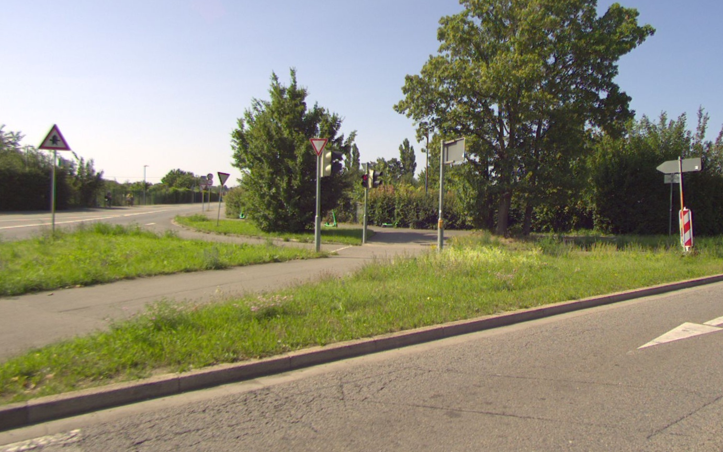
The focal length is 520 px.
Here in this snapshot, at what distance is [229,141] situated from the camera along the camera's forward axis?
988 inches

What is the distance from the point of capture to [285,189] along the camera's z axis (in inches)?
940

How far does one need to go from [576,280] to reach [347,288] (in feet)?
14.4

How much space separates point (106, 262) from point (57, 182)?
137 feet

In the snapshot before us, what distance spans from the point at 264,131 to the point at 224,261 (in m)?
12.7

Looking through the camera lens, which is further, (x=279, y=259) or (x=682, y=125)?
(x=682, y=125)

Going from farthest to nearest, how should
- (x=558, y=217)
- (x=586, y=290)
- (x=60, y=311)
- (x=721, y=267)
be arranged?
(x=558, y=217) → (x=721, y=267) → (x=586, y=290) → (x=60, y=311)

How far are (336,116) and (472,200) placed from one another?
295 inches

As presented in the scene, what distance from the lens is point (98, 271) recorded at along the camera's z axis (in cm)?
1009

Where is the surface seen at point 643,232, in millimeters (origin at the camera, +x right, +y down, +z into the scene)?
(15475, 338, 27323)

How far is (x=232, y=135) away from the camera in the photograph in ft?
82.9

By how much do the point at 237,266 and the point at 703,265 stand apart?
11.7m

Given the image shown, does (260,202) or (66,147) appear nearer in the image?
(66,147)

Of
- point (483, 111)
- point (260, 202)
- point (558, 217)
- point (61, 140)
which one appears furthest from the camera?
point (558, 217)

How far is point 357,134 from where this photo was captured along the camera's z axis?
25665mm

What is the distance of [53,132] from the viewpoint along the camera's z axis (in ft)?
52.3

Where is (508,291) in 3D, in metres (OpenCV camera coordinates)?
(2.37, 1.01, 8.24)

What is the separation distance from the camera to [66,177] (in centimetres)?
4897

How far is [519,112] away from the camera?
2088cm

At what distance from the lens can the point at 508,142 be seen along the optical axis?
22958mm

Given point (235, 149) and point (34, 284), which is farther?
point (235, 149)

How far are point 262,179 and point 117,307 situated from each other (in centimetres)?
1826

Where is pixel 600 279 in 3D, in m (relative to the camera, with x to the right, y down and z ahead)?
(4.56, 0.98, 9.55)
